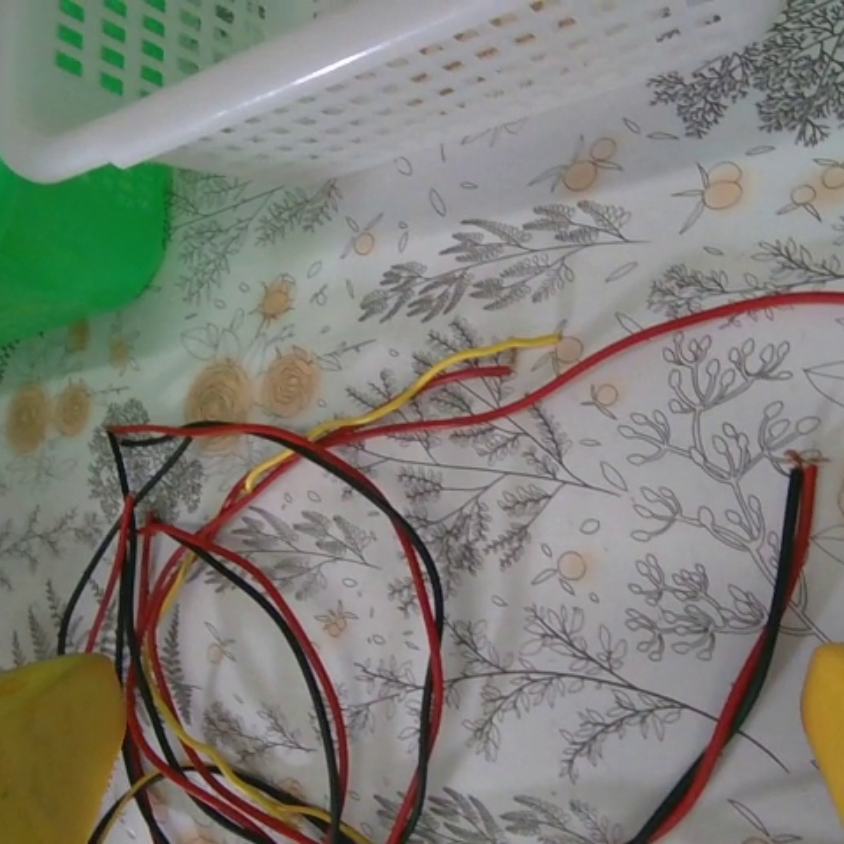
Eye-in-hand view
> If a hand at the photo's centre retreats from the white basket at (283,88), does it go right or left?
right
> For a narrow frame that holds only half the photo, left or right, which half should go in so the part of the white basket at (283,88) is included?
left
